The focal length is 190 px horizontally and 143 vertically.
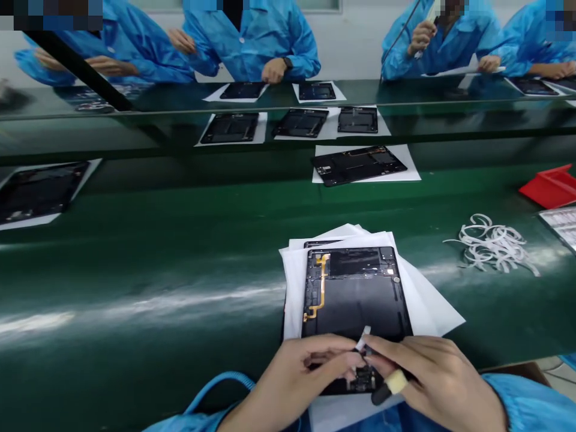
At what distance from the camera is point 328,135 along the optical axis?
23.33 inches

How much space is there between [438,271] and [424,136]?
65.9 cm

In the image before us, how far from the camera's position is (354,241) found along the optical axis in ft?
1.089

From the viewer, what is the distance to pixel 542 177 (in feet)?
0.826

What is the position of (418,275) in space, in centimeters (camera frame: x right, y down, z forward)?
(21.7, 13.8, 27.1)

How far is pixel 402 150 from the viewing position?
483 mm

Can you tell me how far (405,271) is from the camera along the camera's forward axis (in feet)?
0.905

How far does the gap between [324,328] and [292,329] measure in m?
0.049

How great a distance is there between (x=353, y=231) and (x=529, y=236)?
0.372m

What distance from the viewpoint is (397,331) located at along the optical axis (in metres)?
0.233

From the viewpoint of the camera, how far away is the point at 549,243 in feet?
0.766

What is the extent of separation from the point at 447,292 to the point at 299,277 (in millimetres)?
252

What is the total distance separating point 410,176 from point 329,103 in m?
0.585

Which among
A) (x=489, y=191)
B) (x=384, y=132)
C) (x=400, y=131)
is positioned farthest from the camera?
(x=400, y=131)

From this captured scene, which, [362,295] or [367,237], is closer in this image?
[362,295]

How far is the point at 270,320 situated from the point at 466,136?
113.2 centimetres

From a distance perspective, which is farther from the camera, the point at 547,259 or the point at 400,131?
the point at 400,131

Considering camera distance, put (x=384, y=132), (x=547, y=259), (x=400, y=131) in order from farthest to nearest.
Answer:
1. (x=400, y=131)
2. (x=384, y=132)
3. (x=547, y=259)

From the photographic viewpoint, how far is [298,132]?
637mm

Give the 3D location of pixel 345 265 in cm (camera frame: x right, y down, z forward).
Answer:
(9.7, 11.4, 31.2)

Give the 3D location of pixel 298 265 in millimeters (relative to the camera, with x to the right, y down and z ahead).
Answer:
(19, 112, 334)

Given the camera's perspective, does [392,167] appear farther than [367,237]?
Yes

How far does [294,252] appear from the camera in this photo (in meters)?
0.354
